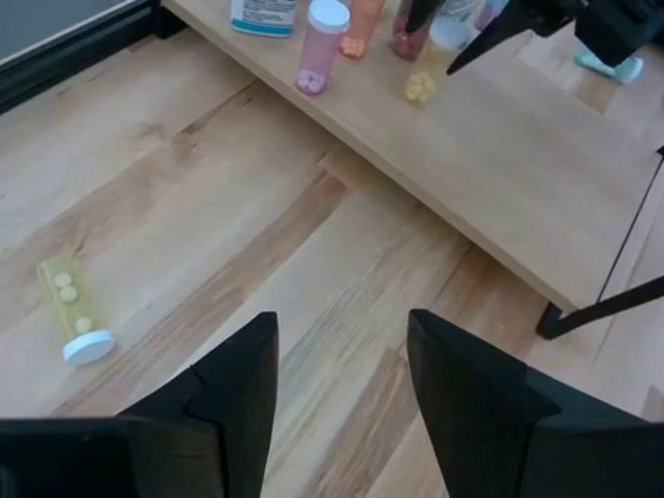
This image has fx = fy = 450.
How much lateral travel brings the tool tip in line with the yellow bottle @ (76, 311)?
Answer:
14.7cm left
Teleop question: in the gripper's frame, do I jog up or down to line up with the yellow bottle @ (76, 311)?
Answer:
down
